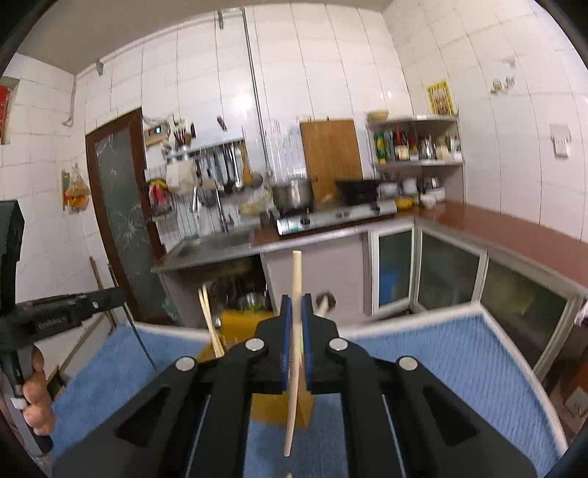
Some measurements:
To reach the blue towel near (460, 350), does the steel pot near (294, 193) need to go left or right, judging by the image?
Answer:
Right
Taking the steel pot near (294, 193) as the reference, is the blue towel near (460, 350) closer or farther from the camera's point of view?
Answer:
Closer
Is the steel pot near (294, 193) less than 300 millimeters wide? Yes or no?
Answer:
Yes
